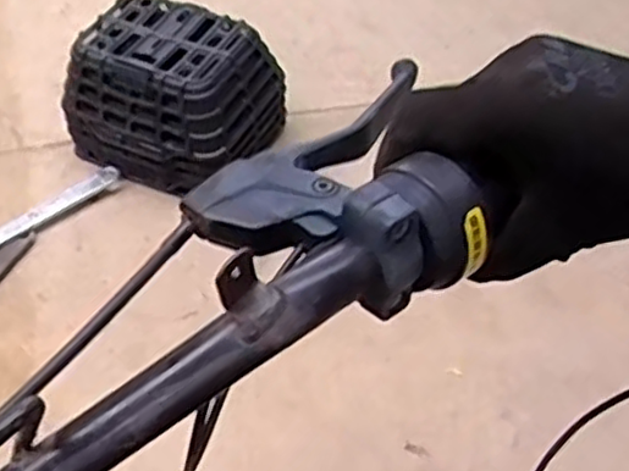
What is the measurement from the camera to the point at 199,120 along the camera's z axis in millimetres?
1216

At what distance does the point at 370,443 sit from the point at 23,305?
53.7cm

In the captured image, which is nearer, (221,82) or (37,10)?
(221,82)

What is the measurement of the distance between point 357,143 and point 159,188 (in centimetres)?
102.6

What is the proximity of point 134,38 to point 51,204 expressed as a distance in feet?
0.984

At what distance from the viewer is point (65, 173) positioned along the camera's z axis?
4.398 ft

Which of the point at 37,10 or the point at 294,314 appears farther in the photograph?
the point at 37,10

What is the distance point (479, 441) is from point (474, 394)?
0.065m

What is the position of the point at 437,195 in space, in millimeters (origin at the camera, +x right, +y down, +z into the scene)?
(46, -15, 293)

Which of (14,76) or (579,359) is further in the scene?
(14,76)

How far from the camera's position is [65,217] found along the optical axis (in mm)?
1299

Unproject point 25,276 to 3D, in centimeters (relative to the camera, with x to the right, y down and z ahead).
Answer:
(-43.4, 6.1, 119.8)

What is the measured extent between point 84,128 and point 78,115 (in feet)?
0.080

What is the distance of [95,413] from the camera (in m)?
0.268

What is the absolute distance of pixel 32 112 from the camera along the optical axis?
57.60 inches

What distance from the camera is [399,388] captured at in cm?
105.1

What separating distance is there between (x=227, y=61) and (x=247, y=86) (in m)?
0.058

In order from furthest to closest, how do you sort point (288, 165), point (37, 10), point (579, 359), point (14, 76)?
1. point (37, 10)
2. point (14, 76)
3. point (579, 359)
4. point (288, 165)

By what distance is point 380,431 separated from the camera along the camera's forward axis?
1.024 metres

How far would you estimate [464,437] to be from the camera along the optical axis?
103.4 centimetres

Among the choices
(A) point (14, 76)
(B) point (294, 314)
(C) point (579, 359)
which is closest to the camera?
(B) point (294, 314)

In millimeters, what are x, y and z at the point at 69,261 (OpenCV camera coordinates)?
(-380, 40, 1235)

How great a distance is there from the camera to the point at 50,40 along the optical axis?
1635 millimetres
